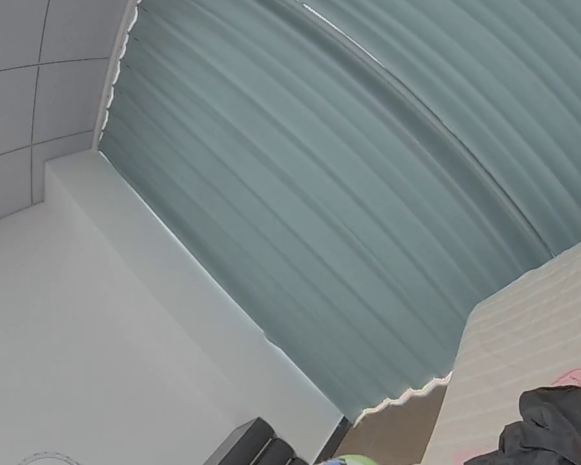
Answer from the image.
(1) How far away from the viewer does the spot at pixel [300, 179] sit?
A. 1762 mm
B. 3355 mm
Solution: A. 1762 mm
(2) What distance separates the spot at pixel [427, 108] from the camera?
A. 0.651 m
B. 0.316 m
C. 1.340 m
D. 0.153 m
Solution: C. 1.340 m
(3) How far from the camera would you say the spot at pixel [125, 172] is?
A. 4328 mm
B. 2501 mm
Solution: B. 2501 mm
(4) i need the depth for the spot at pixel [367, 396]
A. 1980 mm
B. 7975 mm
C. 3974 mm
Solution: A. 1980 mm
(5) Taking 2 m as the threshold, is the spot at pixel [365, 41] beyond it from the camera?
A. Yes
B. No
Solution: B. No
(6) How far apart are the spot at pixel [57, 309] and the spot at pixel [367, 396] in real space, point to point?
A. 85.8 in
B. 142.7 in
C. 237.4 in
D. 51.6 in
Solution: A. 85.8 in
